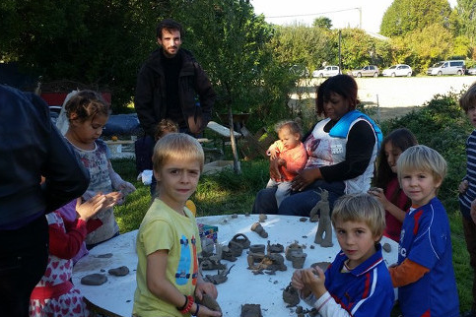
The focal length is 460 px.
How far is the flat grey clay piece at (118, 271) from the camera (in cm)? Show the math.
Endpoints: (109, 274), (129, 269)
Actual span ≈ 12.3 cm
Span in the image = √((129 − 109)² + (274 − 269)²) = 21 px
Depth = focal length × actual span ÷ span in the image = 460 × 12.3 ÷ 21 = 269.4 cm
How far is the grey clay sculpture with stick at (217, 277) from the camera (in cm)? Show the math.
Endpoints: (205, 278), (231, 268)
Actual span ≈ 16.5 cm
Span in the image = √((231 − 205)² + (278 − 268)²) = 28 px
Depth = focal length × actual span ÷ span in the image = 460 × 16.5 ÷ 28 = 271.1 cm
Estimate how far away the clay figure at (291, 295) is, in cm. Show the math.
Endpoints: (284, 288), (297, 305)
Actual span ≈ 11.3 cm
Span in the image = √((297 − 284)² + (305 − 288)²) = 21 px
Depth = focal length × actual span ÷ span in the image = 460 × 11.3 ÷ 21 = 247.5 cm
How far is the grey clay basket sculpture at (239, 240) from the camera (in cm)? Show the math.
Endpoints: (229, 241), (250, 242)
Actual span ≈ 15.1 cm
Span in the image = √((250 − 229)² + (242 − 241)²) = 21 px
Depth = focal length × actual span ÷ span in the image = 460 × 15.1 ÷ 21 = 330.8 cm
